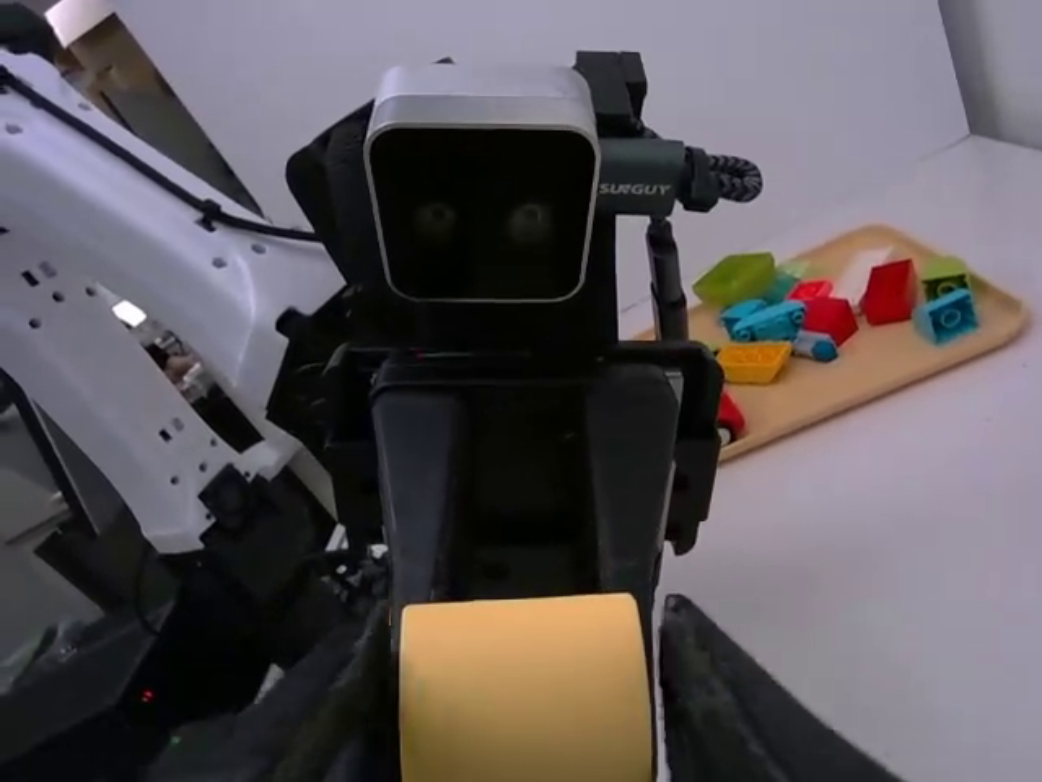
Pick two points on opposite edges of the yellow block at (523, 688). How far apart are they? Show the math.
Actual size: about 3.2 cm
Endpoints: (399, 688), (647, 688)
Apparent size = 647 - 399 = 248 px
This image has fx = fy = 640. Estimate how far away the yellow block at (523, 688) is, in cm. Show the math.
Distance = focal length * actual size / apparent size = 640 * 3.2 / 248 = 8.3 cm
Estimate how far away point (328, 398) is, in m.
0.155
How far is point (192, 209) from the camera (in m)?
0.270
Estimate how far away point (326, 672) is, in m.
0.070
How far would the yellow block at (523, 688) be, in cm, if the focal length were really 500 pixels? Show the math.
Distance = focal length * actual size / apparent size = 500 * 3.2 / 248 = 6.5 cm
